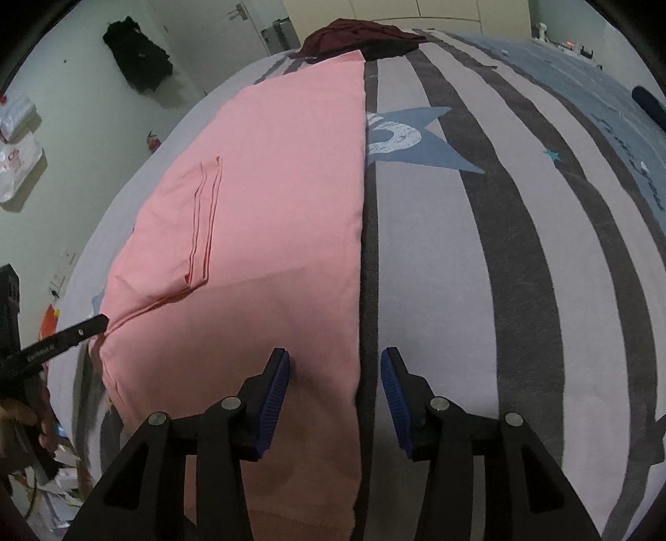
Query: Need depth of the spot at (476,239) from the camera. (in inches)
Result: Looks like 4.8 in.
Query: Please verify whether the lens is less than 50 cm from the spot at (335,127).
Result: yes
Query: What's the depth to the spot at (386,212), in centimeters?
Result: I'd say 14.6 cm.
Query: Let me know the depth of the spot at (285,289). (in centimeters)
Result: It's about 14.0 cm away.
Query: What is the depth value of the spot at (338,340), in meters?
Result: It's roughly 0.119 m from the lens.
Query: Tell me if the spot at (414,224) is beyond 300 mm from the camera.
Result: no
